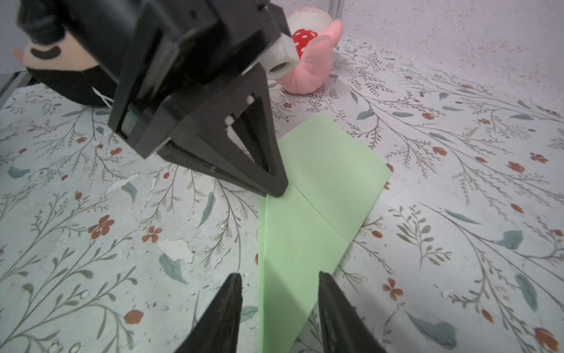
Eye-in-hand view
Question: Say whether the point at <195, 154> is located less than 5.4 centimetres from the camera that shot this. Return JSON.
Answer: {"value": false}

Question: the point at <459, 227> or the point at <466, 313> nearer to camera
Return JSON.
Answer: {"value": "point at <466, 313>"}

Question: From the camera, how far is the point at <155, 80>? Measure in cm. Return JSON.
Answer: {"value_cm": 7.6}

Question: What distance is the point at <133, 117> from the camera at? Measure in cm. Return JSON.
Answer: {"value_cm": 9.1}

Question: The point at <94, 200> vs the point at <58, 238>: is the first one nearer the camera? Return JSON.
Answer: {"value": false}

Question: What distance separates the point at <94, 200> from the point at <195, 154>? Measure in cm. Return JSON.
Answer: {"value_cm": 15.8}

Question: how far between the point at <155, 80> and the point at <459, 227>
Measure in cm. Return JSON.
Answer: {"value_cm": 23.4}

